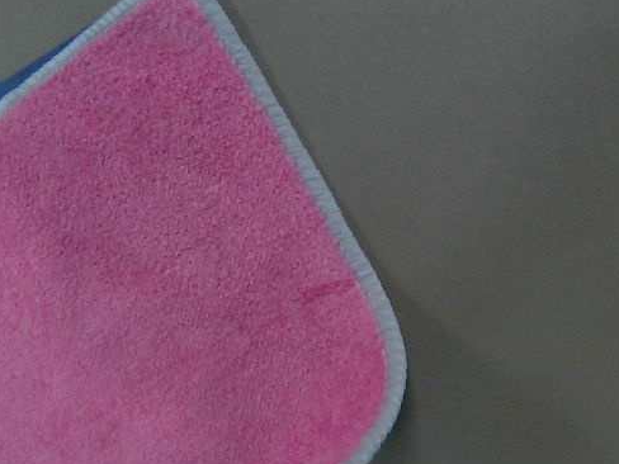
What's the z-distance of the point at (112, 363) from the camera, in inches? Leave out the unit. 8.8
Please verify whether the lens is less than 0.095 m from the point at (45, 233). no
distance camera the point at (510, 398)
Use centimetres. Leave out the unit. 19.7
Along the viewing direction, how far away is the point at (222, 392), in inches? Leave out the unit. 8.4
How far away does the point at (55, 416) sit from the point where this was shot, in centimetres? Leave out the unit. 23.2
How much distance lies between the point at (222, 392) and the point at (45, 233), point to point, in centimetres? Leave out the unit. 9.5
